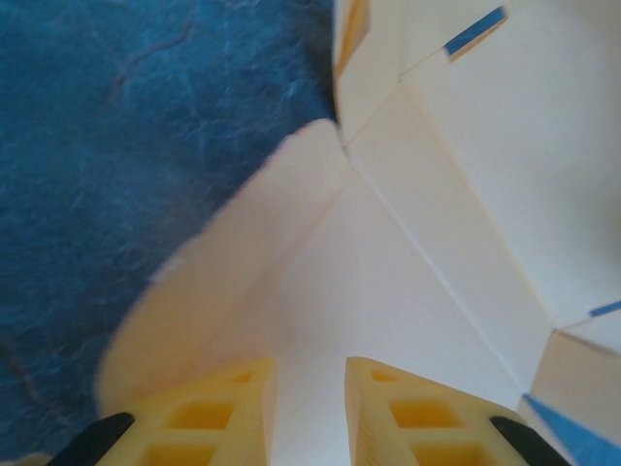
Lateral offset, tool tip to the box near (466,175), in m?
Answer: Just about 0.064 m to the right.
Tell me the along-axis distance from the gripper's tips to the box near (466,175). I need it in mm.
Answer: 84 mm forward.
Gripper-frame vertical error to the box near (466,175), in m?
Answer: Go 0.025 m up.
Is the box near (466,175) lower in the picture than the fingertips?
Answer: No.
